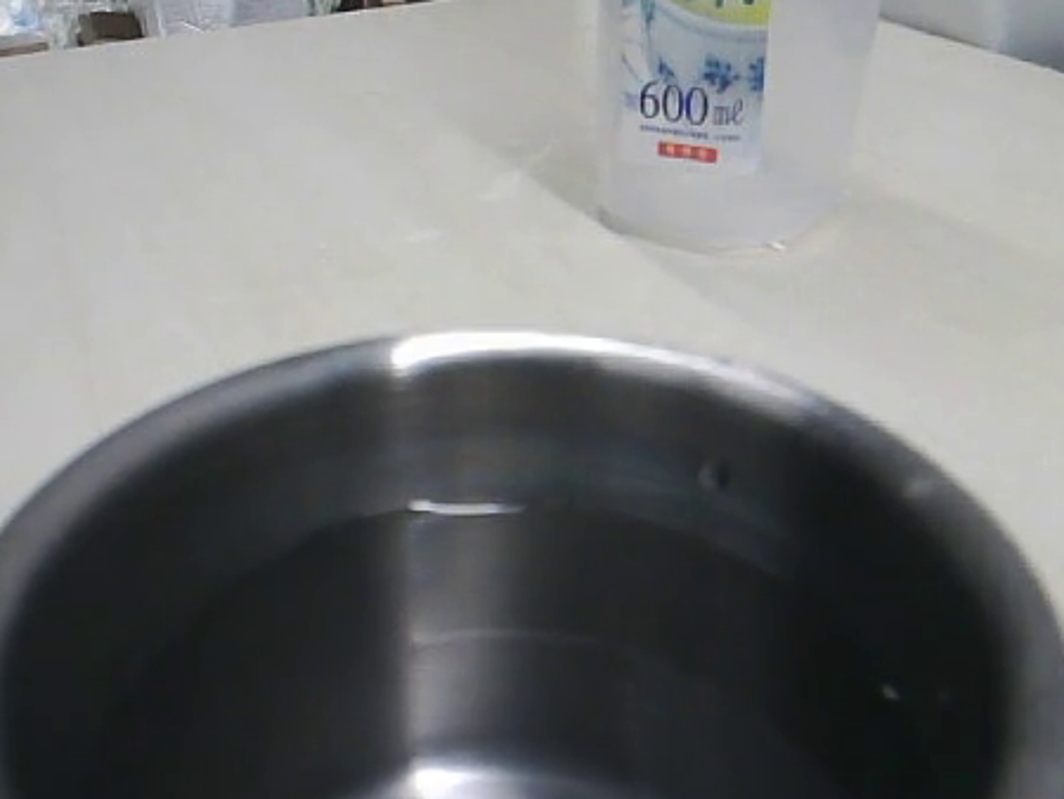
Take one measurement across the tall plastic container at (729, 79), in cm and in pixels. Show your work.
Actual size: about 6.9 cm
Edge pixels: (601, 105), (857, 105)
Size in pixels = 857 - 601 = 256 px
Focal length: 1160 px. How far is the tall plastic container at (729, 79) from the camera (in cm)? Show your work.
Depth = focal length * actual size / size in pixels = 1160 * 6.9 / 256 = 31.3 cm
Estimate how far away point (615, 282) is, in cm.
32.0
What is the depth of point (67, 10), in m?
3.378
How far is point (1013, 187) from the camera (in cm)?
36.9
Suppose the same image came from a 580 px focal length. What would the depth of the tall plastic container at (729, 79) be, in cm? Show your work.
Depth = focal length * actual size / size in pixels = 580 * 6.9 / 256 = 15.6 cm
